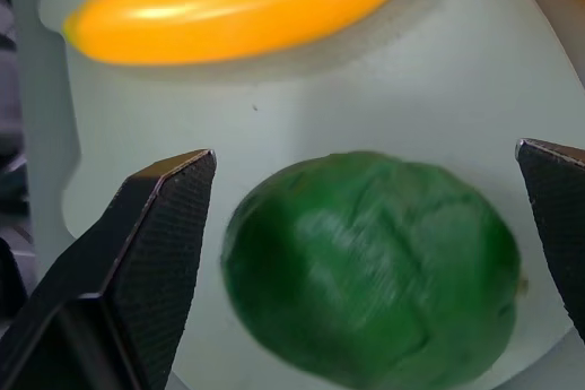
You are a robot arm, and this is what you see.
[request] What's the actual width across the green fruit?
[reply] It measures about 62mm.
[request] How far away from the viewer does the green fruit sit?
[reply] Looks like 82mm.
